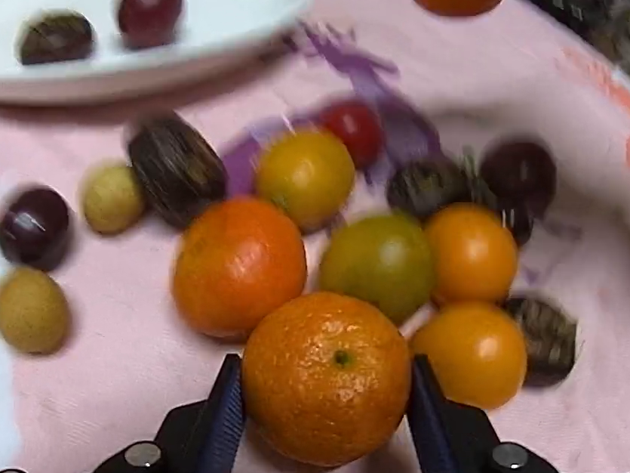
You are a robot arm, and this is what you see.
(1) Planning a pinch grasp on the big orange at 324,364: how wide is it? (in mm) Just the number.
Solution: 41
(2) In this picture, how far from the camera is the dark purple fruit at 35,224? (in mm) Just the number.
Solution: 131
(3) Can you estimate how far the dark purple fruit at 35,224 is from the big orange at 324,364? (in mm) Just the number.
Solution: 104
